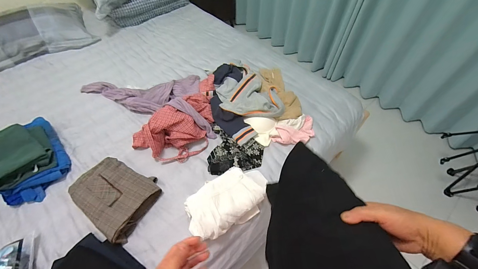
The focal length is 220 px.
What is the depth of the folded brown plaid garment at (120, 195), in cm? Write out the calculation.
Edge pixels: (79, 176), (133, 230)
Physical size ≈ 27.3 cm
Size in the image = sqrt((133 - 79)^2 + (230 - 176)^2) = 76 px
Distance = focal length * physical size / size in the image = 220 * 27.3 / 76 = 79.0 cm
